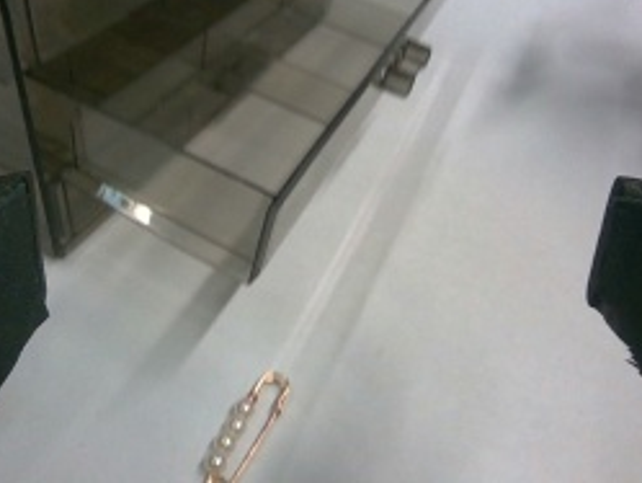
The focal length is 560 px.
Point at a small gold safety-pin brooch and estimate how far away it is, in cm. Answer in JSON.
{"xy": [272, 380], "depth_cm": 16.4}
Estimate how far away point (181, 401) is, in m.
0.157
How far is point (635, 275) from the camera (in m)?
0.077
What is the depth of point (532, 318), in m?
0.191
